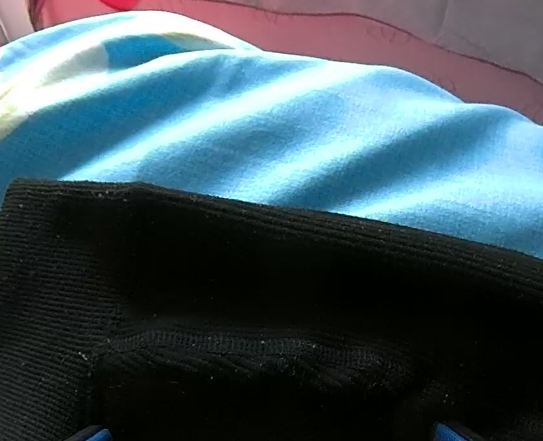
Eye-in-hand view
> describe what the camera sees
A black ribbed garment or cloth lies in front of rumpled blue fabric lit by bright light, with pinkish and grey material behind it.
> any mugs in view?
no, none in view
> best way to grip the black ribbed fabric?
pinch a fold near its edge
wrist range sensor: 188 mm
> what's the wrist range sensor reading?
188 mm
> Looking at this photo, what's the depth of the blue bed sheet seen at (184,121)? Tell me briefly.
22.5 centimeters, roughly.
